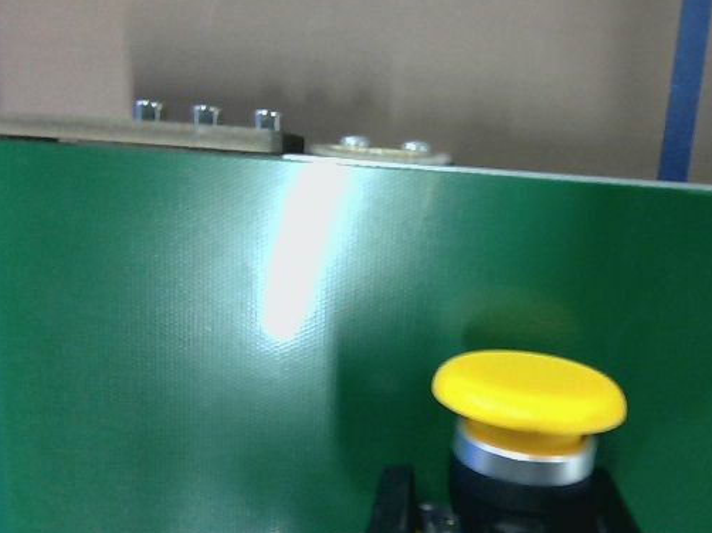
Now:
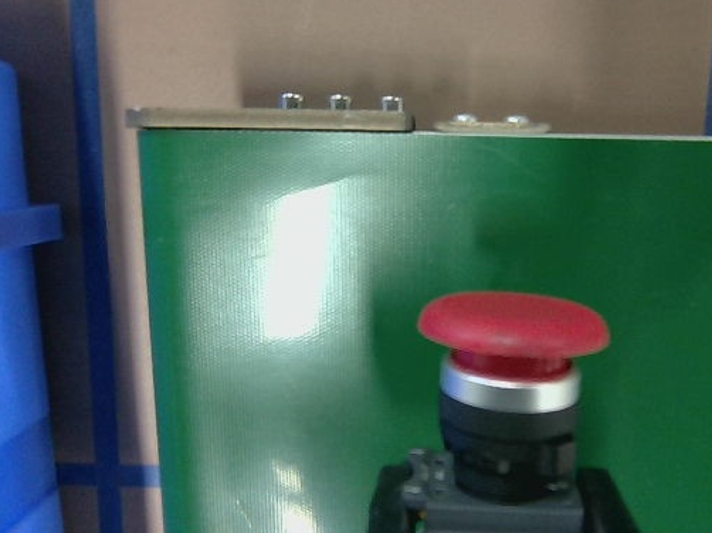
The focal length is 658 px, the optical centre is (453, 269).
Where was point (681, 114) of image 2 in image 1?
[633, 146]
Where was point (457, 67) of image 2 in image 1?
[379, 79]
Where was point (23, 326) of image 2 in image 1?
out of view
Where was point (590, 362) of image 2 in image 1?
hidden
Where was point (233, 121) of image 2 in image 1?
[64, 130]
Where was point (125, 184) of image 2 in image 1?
out of view
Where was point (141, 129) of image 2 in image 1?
out of view
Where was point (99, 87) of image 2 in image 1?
out of view
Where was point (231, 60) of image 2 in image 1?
[123, 57]
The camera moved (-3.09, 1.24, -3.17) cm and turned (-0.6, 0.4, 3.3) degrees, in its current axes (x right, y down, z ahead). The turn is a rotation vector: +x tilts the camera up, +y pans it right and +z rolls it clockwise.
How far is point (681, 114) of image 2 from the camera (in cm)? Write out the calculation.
Match in image 1: (633, 146)
Lens distortion: small
Corrected for the turn = (633, 146) rotated by (0.6, -0.4, -3.3) degrees = (621, 129)
Parallax in x = 621 − 681 = -60 px
Pixels from centre = 621 − 453 = 168 px
Depth = (focal length × move right − pixels from centre × move ahead) ÷ parallax = (658 × (-3.09) − 168 × (-3.17)) ÷ (-60) = (-2033.22 − (-532.56)) ÷ (-60) = -1500.66 ÷ (-60) = 25.0 cm
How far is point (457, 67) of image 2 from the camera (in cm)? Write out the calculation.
Match in image 1: (379, 79)
Lens distortion: small
Corrected for the turn = (379, 79) rotated by (0.6, -0.4, -3.3) degrees = (363, 76)
Parallax in x = 363 − 457 = -94 px
Pixels from centre = 363 − 453 = -90 px
Depth = (focal length × move right − pixels from centre × move ahead) ÷ parallax = (658 × (-3.09) − (-90) × (-3.17)) ÷ (-94) = (-2033.22 − 285.3) ÷ (-94) = -2318.52 ÷ (-94) = 24.7 cm
